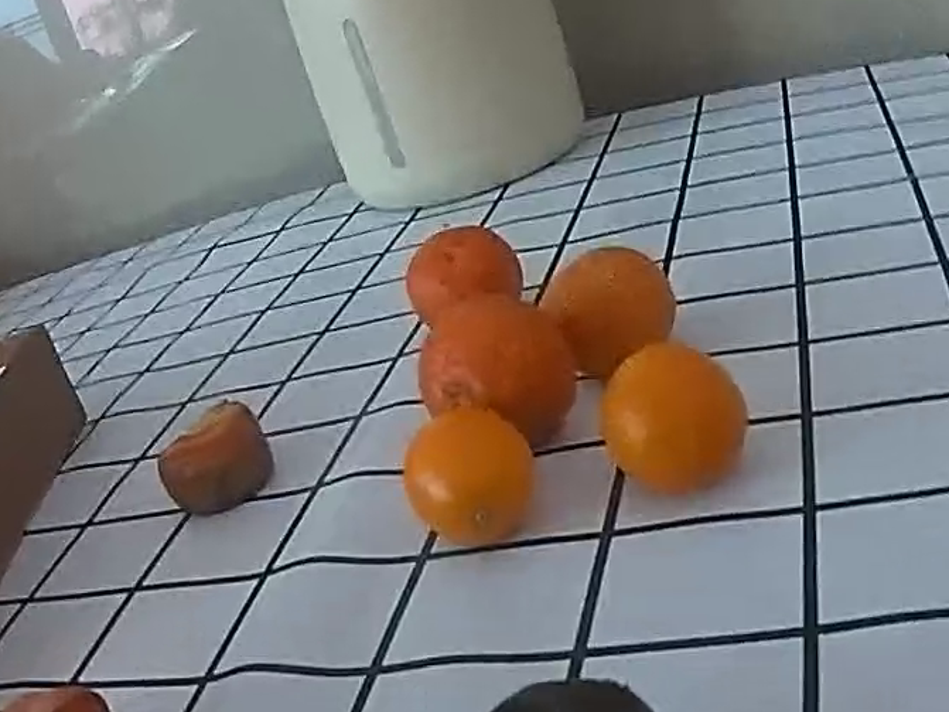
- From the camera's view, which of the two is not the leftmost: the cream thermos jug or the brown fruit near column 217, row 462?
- The cream thermos jug.
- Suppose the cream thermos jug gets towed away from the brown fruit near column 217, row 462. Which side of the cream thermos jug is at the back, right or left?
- Left.
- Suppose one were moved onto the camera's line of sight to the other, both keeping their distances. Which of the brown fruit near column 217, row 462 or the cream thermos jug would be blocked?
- The cream thermos jug.
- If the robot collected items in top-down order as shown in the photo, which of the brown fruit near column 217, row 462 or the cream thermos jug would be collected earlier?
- The cream thermos jug.
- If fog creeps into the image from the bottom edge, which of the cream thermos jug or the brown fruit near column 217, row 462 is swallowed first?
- The brown fruit.
